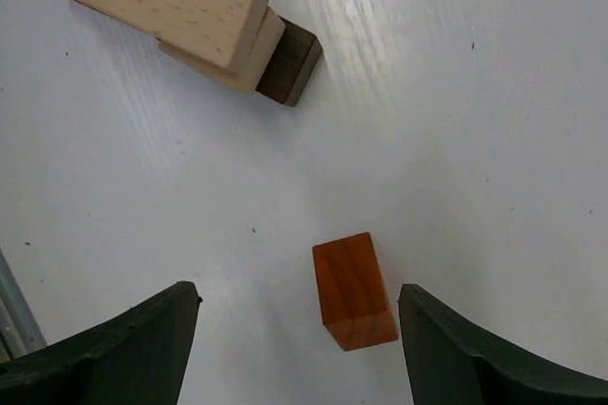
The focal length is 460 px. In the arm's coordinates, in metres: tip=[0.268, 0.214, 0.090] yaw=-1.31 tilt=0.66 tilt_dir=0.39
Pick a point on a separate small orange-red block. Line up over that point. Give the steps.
Separate small orange-red block: at (354, 290)
Where the gripper would land: (319, 240)
Gap right in the picture ≈ 0.018 m
Gap up in the picture ≈ -0.018 m
Picture right, in the arm's axes = (cos(yaw), sin(yaw)) = (cos(-1.31), sin(-1.31)) = (0.258, -0.966)
Picture up, in the arm's axes = (-sin(yaw), cos(yaw)) = (0.966, 0.258)
Move = gap right * picture right + gap up * picture up = 0.018 * (0.258, -0.966) + (-0.018) * (0.966, 0.258) = (-0.013, -0.022) m
Target = tip + move = (0.268, 0.214) + (-0.013, -0.022) = (0.255, 0.192) m
Distance to move = sqrt((-0.013)^2 + (-0.022)^2) = 0.026 m
Already lined up (within 0.02 m)? 0.026 >= 0.02, so no
